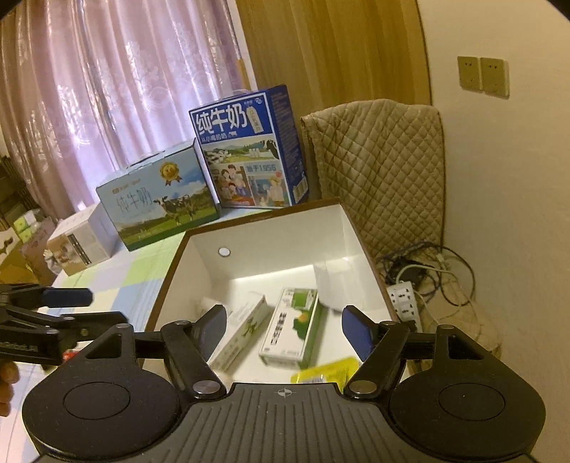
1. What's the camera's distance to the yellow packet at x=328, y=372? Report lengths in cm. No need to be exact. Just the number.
28
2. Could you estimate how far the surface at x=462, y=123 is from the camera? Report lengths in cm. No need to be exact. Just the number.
55
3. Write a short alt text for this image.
Robot gripper in front of an open box with a few packages inside.
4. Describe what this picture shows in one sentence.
A black gripper reaches towards an open box with a white interior holding a few packaged items, with other boxes, a quilted chair back and a curtain behind it.
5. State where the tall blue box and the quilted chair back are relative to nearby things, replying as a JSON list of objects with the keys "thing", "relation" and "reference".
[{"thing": "tall blue box", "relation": "behind", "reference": "open box"}, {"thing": "quilted chair back", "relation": "next to", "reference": "tall blue box"}]
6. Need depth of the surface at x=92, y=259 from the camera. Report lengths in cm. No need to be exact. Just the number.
63
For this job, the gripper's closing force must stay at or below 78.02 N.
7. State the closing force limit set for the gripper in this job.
The gripper's closing force limit is 78.02 N.
